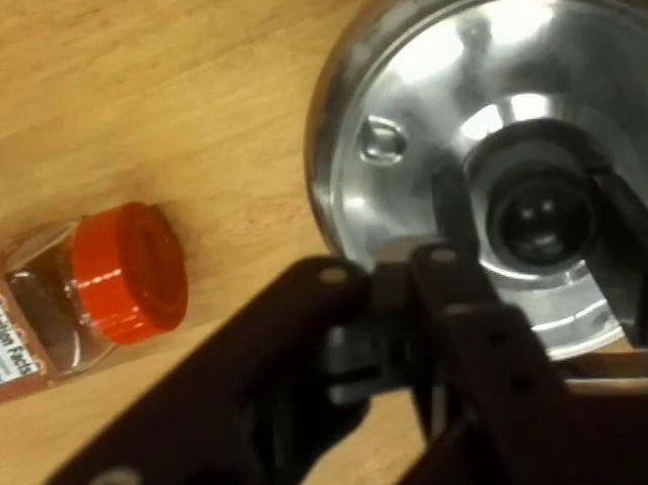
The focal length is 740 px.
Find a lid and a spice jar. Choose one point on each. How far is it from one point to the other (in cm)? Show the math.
Lid: at (127, 256), depth ≈ 22.7 cm
Spice jar: at (2, 321), depth ≈ 22.0 cm
Difference in the image plane ≈ 3.9 cm
Depth difference = 22.7 - 22.0 = 0.7 cm
Straight-line distance = √(difference in the image plane² + depth difference²) = √(3.9² + 0.7²) = 4.0 cm
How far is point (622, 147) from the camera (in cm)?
17.1
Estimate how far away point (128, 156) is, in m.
0.251
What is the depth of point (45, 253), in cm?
22.7
